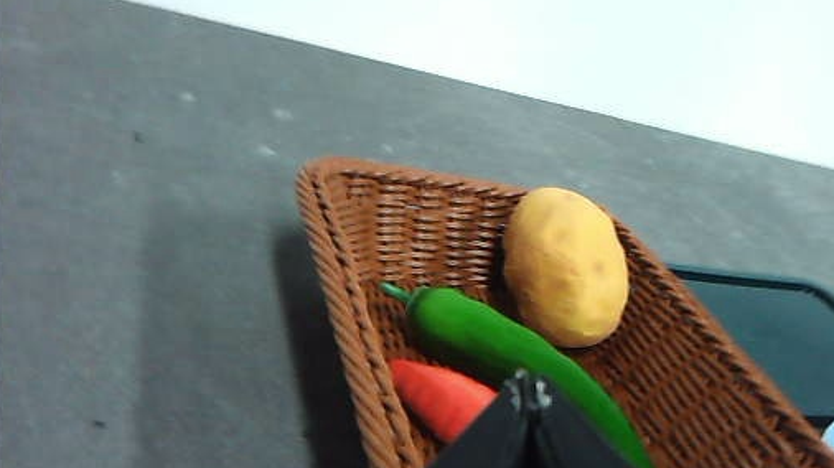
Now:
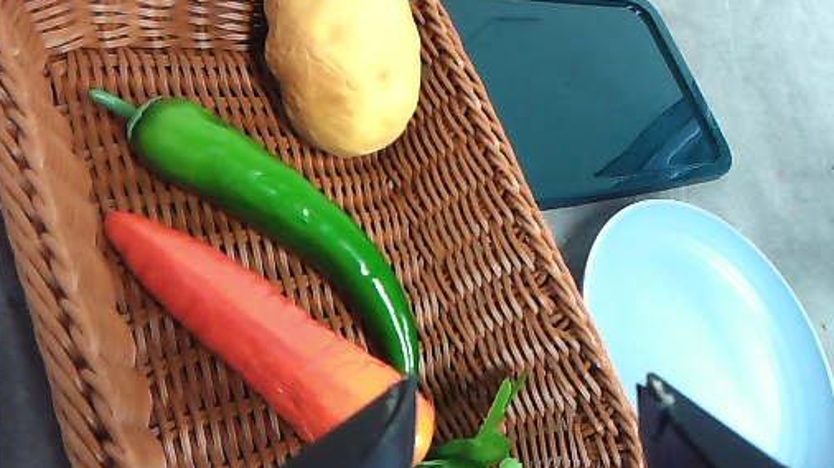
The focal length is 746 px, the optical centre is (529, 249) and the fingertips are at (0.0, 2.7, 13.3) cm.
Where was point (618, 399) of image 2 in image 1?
out of view
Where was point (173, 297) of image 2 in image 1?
[438, 413]
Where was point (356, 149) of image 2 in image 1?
[580, 328]
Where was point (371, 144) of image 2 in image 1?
[593, 324]
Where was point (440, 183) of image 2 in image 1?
[657, 367]
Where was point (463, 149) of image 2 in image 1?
[674, 332]
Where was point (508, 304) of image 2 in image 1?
[744, 456]
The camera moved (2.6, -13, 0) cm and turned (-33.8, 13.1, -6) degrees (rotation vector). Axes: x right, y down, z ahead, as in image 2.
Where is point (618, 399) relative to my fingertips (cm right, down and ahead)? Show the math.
Match in image 1: out of view, so can't triangulate
Depth by eye ≈ 30.9 cm
Right of the camera = (x - centre x) × depth / focal length = (618 - 529) × 30.9 / 746 = 3.7 cm
Down from the camera = (y - centre y) × depth / focal length = (399 - 249) × 30.9 / 746 = 6.2 cm
From the fingertips = (right, down, depth) - fingertips = (3.7, 6.2, 30.9) - (0.0, 2.7, 13.3) = (3.7, 3.5, 17.6) cm
Between the fingers? no
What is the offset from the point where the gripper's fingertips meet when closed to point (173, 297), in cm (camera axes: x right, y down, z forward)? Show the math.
Match in image 1: (438, 413)
Lens distortion: small
Without the rotation = (438, 413) rotated by (33.8, -13.1, 6) degrees = (248, -71)
Parallax in y = -71 - 297 = -368 px
Pixels from centre = -71 - 249 = -320 px
Depth = (focal length × move down - pixels from centre × move ahead) / parallax = (746 × (-13) - (-320) × 0) / (-368) = (-9698 - 0) / (-368) = -9698 / (-368) = 26.4 cm
Right of the camera = (x - centre x) × depth / focal length = (173 - 529) × 26.4 / 746 = -12.6 cm
Down from the camera = (y - centre y) × depth / focal length = (297 - 249) × 26.4 / 746 = 1.7 cm
From the fingertips = (right, down, depth) - fingertips = (-12.6, 1.7, 26.4) - (0.0, 2.7, 13.3) = (-12.6, -1.0, 13.1) cm
Between the fingers? no
